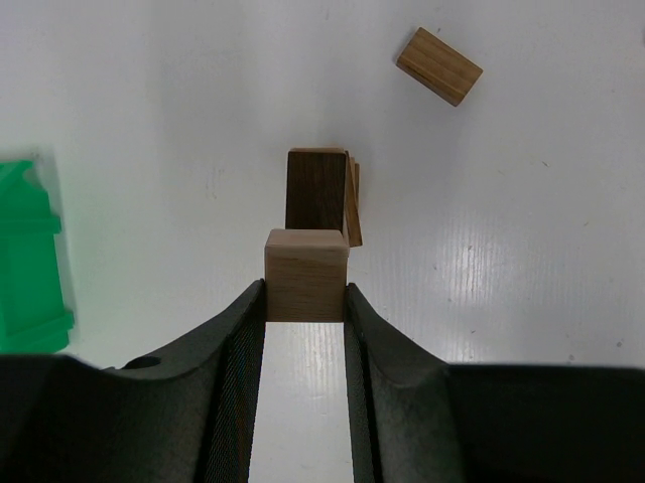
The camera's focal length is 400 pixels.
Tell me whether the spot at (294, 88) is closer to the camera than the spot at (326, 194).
Nope.
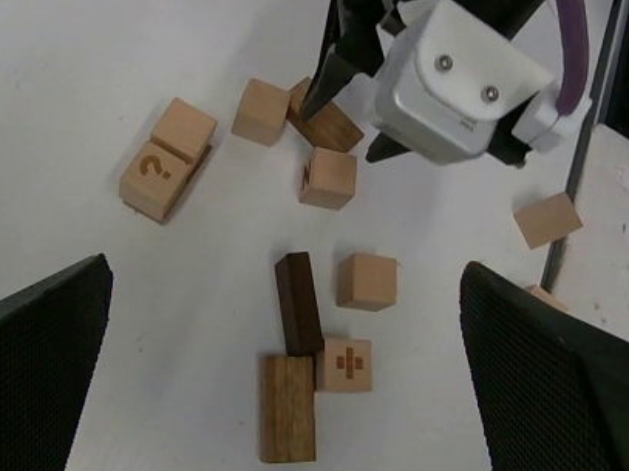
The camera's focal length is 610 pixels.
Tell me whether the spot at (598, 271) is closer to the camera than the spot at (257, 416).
Nope.
